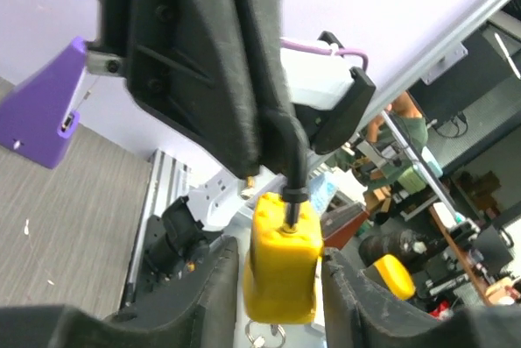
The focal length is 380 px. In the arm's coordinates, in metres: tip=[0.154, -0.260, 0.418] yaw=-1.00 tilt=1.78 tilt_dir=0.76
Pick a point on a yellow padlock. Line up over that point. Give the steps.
Yellow padlock: pixel (285, 250)
Where the gripper would land: (281, 250)
Error right in the picture ~ -0.007 m
Error up in the picture ~ -0.015 m
Picture right, in the arm's axes = (cos(yaw), sin(yaw)) = (cos(-1.00), sin(-1.00)) = (0.540, -0.841)
Picture up, in the arm's axes = (-sin(yaw), cos(yaw)) = (0.841, 0.540)
Move = error right * picture right + error up * picture up = -0.007 * (0.540, -0.841) + (-0.015) * (0.841, 0.540) = (-0.016, -0.002) m
Goal = tip + move = (0.154, -0.260) + (-0.016, -0.002) = (0.138, -0.262) m
Distance to move = sqrt((-0.016)**2 + (-0.002)**2) = 0.016 m
Lined up already (within 0.02 m)? 0.016 < 0.02, so yes
